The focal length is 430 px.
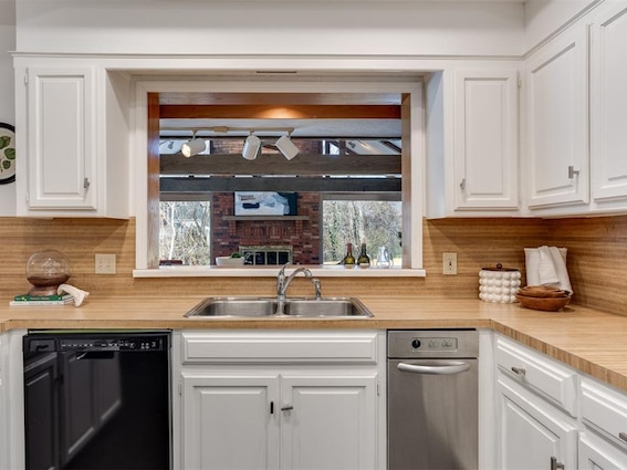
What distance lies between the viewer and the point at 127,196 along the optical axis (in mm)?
2293

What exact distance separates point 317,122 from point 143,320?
3990mm

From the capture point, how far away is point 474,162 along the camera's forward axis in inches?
81.5

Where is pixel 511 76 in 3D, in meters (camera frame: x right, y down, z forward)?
(0.94, -0.75, 2.08)

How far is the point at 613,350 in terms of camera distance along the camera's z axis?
1.33 meters

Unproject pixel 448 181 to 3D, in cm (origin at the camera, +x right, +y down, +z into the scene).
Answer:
(64, -25, 208)

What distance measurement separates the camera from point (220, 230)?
8576 millimetres

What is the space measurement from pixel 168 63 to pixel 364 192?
253 inches

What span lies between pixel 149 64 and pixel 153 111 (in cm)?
42

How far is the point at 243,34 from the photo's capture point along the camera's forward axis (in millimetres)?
2056

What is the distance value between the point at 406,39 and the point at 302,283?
1338mm

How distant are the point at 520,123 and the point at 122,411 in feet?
7.13

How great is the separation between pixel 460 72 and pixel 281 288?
1.36 m

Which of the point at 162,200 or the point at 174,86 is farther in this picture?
the point at 162,200

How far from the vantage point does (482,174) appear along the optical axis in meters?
2.08

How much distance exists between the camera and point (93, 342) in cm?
170

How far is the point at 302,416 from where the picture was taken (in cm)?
174

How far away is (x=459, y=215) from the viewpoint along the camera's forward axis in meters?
2.09

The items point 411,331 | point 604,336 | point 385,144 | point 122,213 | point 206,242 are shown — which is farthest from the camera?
point 206,242

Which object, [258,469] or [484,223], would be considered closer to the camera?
[258,469]

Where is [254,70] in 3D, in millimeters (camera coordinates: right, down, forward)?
(-288, -807, 2097)

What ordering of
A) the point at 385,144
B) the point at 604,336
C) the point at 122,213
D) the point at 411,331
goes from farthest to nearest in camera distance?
1. the point at 385,144
2. the point at 122,213
3. the point at 411,331
4. the point at 604,336

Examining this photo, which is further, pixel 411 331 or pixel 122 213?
pixel 122 213
